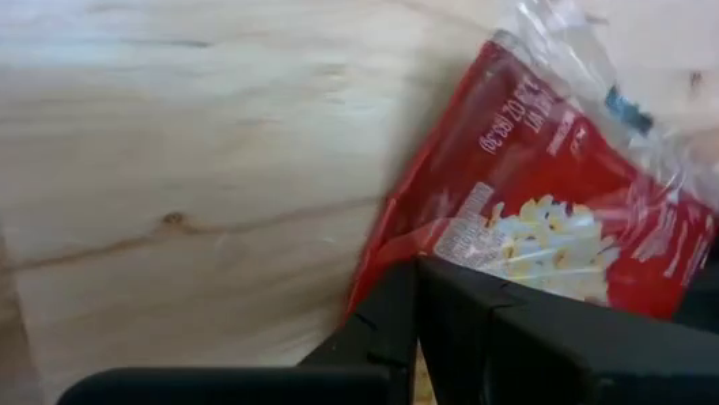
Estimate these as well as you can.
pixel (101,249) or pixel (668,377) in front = pixel (668,377)
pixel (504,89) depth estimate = 11.0 cm
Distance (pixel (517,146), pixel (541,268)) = 3.6 cm
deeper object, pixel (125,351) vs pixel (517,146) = pixel (517,146)
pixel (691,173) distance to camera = 14.7 cm
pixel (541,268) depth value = 12.2 cm
